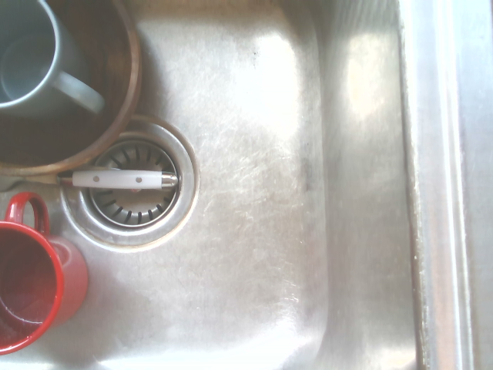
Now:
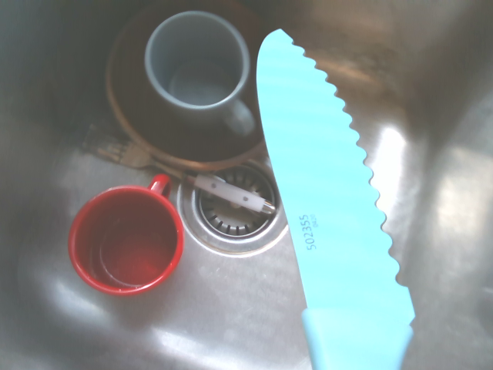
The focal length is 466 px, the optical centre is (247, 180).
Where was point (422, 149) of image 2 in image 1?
[314, 50]
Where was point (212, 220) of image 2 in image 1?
[117, 215]
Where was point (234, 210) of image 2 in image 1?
[137, 194]
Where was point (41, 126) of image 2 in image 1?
out of view
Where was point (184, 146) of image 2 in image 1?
[39, 148]
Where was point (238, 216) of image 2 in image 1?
[145, 198]
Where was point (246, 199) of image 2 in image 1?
[139, 180]
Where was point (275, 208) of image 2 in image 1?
[177, 177]
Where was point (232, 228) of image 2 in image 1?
[143, 214]
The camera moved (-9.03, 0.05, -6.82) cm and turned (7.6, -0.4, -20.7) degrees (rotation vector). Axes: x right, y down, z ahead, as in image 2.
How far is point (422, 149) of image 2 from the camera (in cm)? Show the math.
Same point in image 1: (314, 50)
Lens distortion: small
Corrected for the turn = (314, 50) rotated by (-7.6, 0.4, 20.7) degrees = (345, 145)
Shift in x = 345 - 422 = -77 px
Pixels from centre = 345 - 247 = 98 px
Depth = (focal length × move right - pixels from centre × move ahead) / shift = (466 × (-9.03) - 98 × (-6.82)) / (-77) = (-4207.98 - (-668.36)) / (-77) = -3539.62 / (-77) = 46.0 cm
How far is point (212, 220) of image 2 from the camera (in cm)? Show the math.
Same point in image 1: (117, 215)
Lens distortion: small
Corrected for the turn = (117, 215) rotated by (-7.6, 0.4, 20.7) degrees = (104, 228)
Shift in x = 104 - 212 = -108 px
Pixels from centre = 104 - 247 = -143 px
Depth = (focal length × move right - pixels from centre × move ahead) / shift = (466 × (-9.03) - (-143) × (-6.82)) / (-108) = (-4207.98 - 975.26) / (-108) = -5183.24 / (-108) = 48.0 cm
